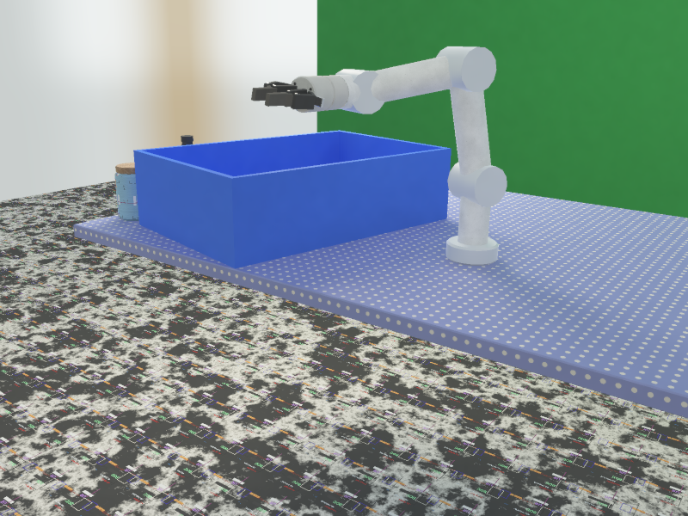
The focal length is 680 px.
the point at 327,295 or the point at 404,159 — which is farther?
the point at 404,159

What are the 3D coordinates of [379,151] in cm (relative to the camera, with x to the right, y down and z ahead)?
(9.2, -27.4, 175.1)

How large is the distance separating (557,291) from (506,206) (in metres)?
0.632

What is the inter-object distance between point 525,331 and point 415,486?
1.249 metres

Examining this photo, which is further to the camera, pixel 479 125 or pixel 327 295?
pixel 479 125

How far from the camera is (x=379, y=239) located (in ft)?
4.790

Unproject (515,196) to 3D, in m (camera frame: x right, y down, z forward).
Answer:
(0.477, -0.171, 1.888)

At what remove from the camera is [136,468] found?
216.9 cm

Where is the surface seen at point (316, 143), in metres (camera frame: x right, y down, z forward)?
(-0.075, -0.307, 1.812)

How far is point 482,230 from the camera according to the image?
129.7 cm

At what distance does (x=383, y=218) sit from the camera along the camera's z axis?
1.491 metres

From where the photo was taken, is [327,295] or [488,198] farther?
[488,198]

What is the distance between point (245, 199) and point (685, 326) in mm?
760

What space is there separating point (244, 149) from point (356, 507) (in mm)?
1095

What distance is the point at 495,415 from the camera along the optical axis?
2505 millimetres

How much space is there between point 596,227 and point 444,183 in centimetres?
36.8

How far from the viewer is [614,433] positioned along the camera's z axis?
7.893ft

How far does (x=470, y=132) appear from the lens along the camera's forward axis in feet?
4.026

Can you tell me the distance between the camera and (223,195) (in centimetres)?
124.2

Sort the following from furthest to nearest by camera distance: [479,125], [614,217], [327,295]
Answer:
[614,217]
[479,125]
[327,295]

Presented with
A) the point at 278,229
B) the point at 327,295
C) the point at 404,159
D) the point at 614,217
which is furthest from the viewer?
the point at 614,217

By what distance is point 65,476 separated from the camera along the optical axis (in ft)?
6.973

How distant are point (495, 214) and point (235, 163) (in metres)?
0.656
